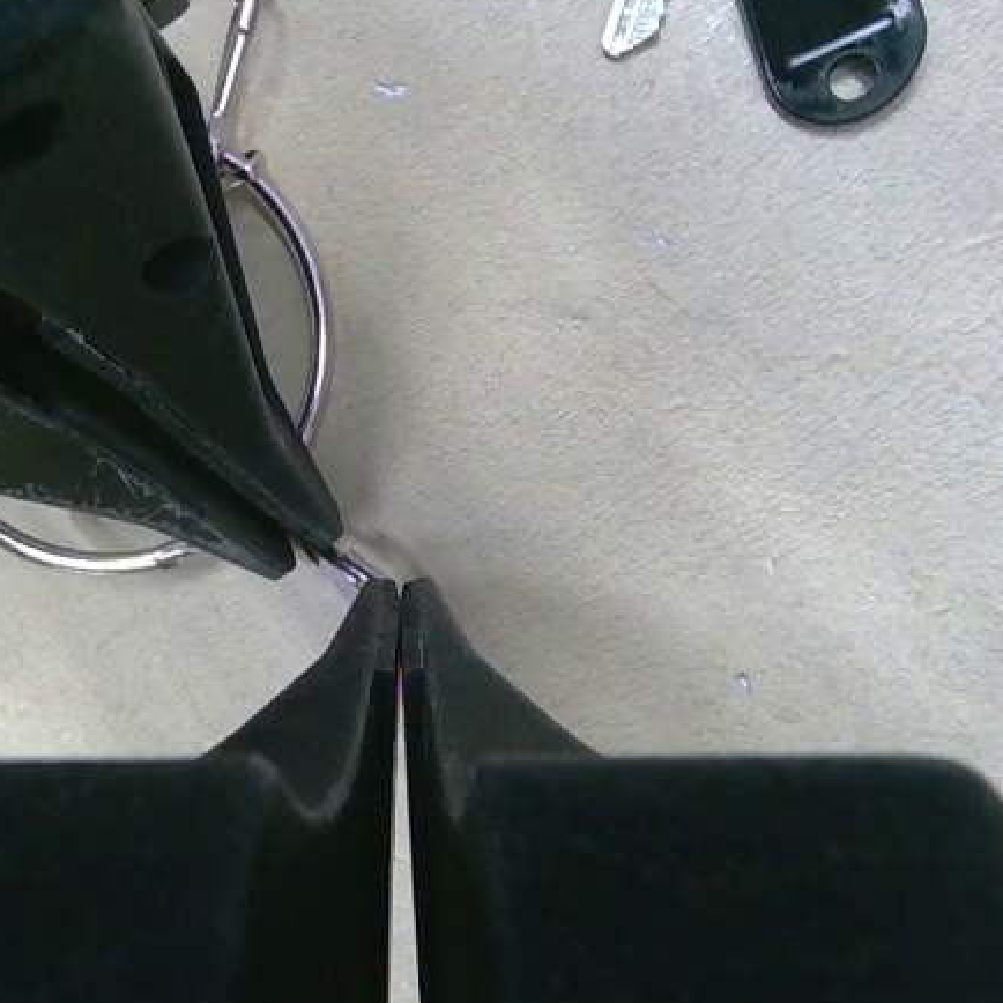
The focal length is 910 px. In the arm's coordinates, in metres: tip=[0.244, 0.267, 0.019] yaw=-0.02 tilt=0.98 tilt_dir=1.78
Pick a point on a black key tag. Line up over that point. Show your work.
Black key tag: pixel (833, 8)
Going straight down, the gripper lands at: (420, 588)
Gap right in the picture ≈ 0.068 m
Gap up in the picture ≈ 0.088 m
Picture right, in the arm's axes = (cos(yaw), sin(yaw)) = (cos(-0.02), sin(-0.02)) = (1.000, -0.020)
Picture up, in the arm's axes = (-sin(yaw), cos(yaw)) = (0.020, 1.000)
Move = gap right × picture right + gap up × picture up = 0.068 × (1.000, -0.020) + 0.088 × (0.020, 1.000) = (0.070, 0.087) m
Target = tip + move = (0.244, 0.267) + (0.070, 0.087) = (0.314, 0.354) m
Length of the move = √(0.070² + 0.087²) = 0.112 m
Already lined up (within 0.02 m)? 0.112 ≥ 0.02, so no
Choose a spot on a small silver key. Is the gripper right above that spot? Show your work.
Small silver key: pixel (636, 10)
Going straight down, the gripper lands at: (420, 588)
Gap right in the picture ≈ 0.039 m
Gap up in the picture ≈ 0.095 m
Picture right, in the arm's axes = (cos(yaw), sin(yaw)) = (cos(-0.02), sin(-0.02)) = (1.000, -0.020)
Picture up, in the arm's axes = (-sin(yaw), cos(yaw)) = (0.020, 1.000)
Move = gap right × picture right + gap up × picture up = 0.039 × (1.000, -0.020) + 0.095 × (0.020, 1.000) = (0.041, 0.094) m
Target = tip + move = (0.244, 0.267) + (0.041, 0.094) = (0.285, 0.361) m
Length of the move = √(0.041² + 0.094²) = 0.103 m
Lined up (within 0.02 m)? 0.103 ≥ 0.02, so no
